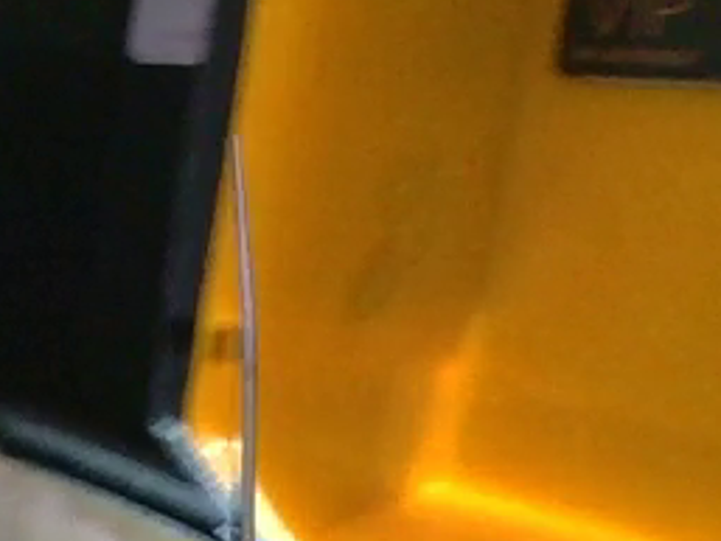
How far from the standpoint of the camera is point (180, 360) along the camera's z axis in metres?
0.191

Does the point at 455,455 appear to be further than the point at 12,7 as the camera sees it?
No

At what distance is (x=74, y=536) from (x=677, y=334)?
18.9cm

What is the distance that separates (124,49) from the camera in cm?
29.7

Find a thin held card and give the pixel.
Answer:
(248, 466)

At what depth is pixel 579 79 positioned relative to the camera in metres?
0.231

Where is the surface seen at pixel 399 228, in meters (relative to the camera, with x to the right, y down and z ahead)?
(0.007, -0.008, 0.210)

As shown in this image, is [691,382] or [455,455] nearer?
[691,382]

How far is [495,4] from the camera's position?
8.60 inches

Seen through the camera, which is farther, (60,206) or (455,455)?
(60,206)

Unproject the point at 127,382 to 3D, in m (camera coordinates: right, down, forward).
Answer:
(-0.060, 0.029, 0.275)

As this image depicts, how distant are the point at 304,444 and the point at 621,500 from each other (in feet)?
0.214

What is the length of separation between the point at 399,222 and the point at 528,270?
0.126 feet

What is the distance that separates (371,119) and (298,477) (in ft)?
0.218

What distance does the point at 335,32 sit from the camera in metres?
0.186

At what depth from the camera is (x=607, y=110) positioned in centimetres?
22.7

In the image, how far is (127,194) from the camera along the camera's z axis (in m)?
0.297

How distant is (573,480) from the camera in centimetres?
22.6
